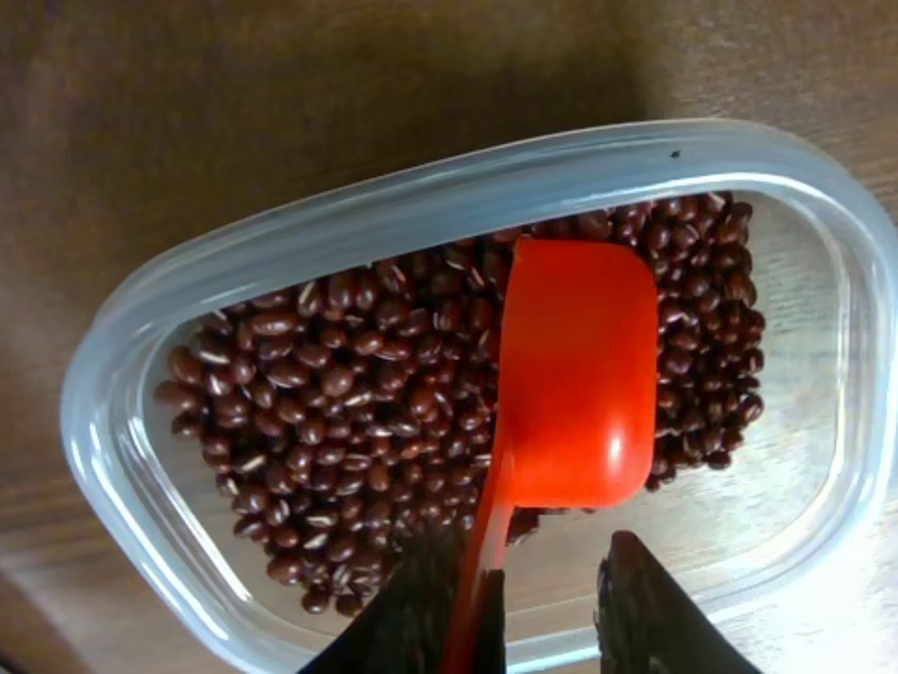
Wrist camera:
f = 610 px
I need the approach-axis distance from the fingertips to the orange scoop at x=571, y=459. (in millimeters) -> 20 mm
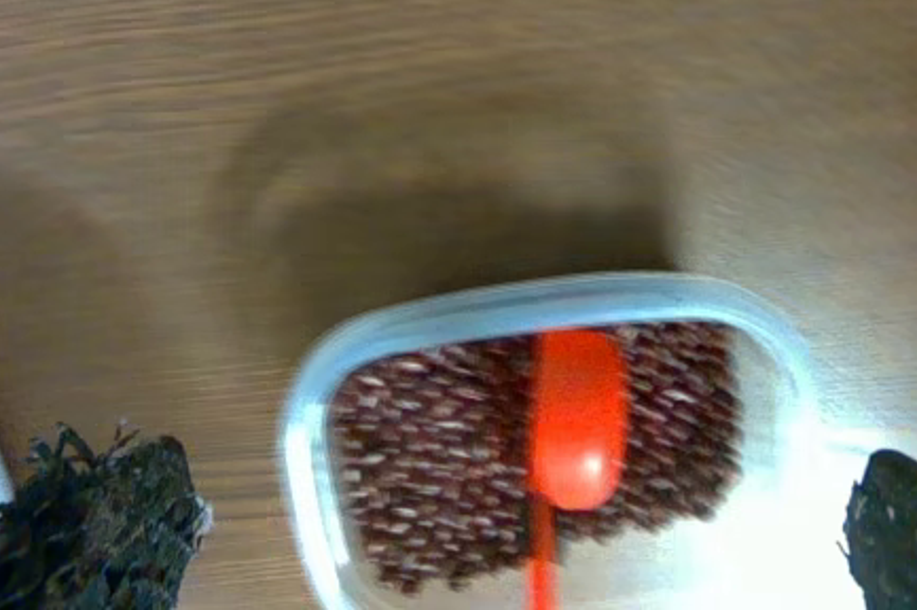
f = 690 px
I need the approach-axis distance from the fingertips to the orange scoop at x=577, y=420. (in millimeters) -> 92 mm
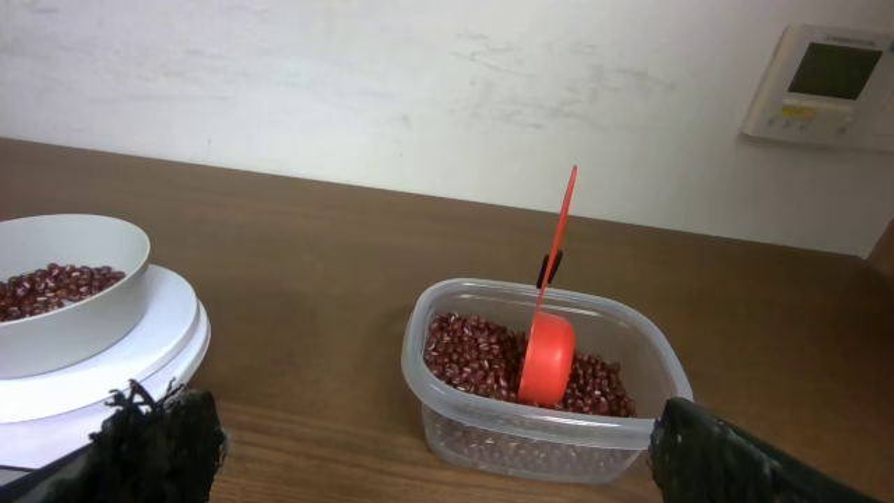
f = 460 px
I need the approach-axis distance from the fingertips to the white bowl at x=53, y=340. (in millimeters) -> 118 mm
